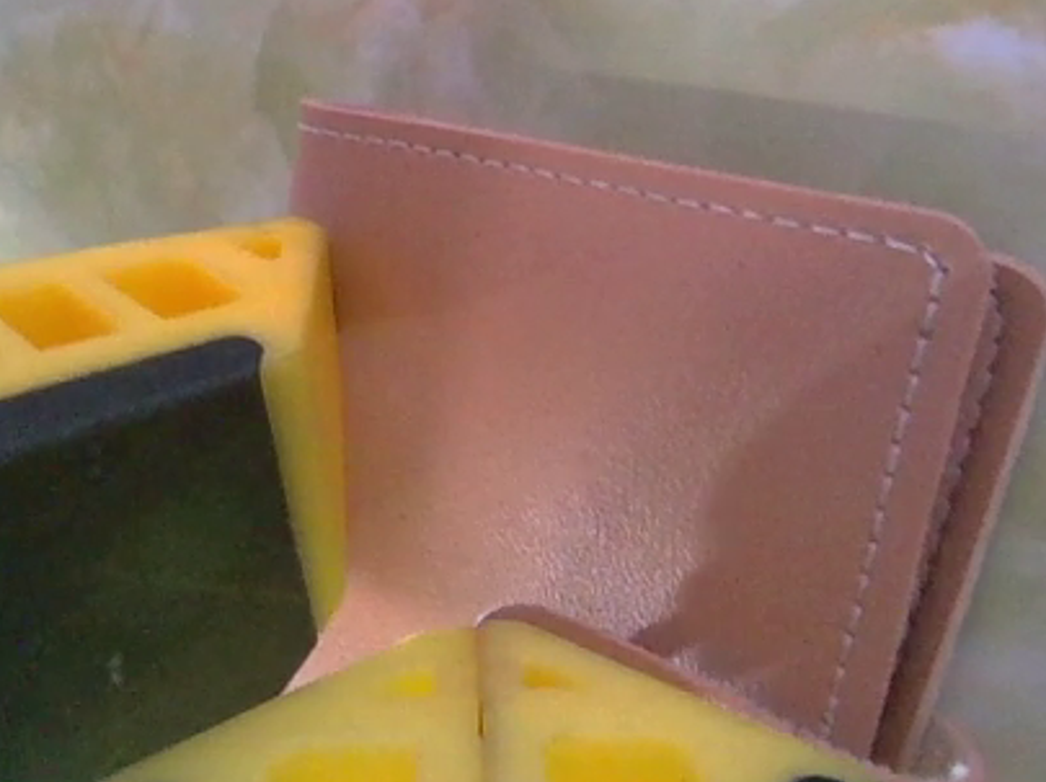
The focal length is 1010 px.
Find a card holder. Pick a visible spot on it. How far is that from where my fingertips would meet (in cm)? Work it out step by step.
Where the fingertips would meet: pixel (478, 674), depth ≈ 9.3 cm
Card holder: pixel (701, 414), depth ≈ 9.0 cm
Ahead = object depth − fingertip depth = 9.0 − 9.3 = -0.3 cm
Right of the fingertips ≈ 2.0 cm
Down from the fingertips ≈ -2.5 cm
Distance = √(ahead² + right² + down²) = √((-0.3)² + 2.0² + (-2.5)²) = 3.2 cm
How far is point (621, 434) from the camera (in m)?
0.095
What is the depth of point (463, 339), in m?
0.105
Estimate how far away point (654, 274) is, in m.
0.092
